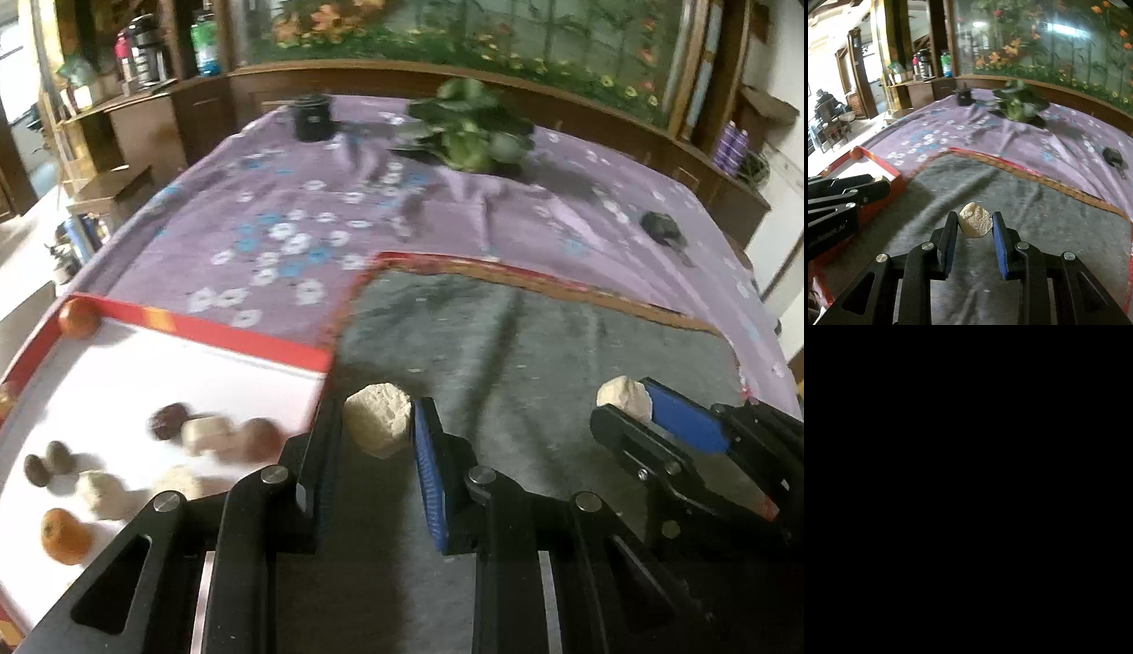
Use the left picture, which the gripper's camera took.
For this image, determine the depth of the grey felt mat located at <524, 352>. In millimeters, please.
Around 239mm.
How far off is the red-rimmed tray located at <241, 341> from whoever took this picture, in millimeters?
Around 202mm.
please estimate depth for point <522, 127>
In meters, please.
Around 0.355m.
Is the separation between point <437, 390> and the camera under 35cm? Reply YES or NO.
YES.
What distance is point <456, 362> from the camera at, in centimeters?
Around 22.8cm.
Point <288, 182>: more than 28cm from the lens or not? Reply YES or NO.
YES.
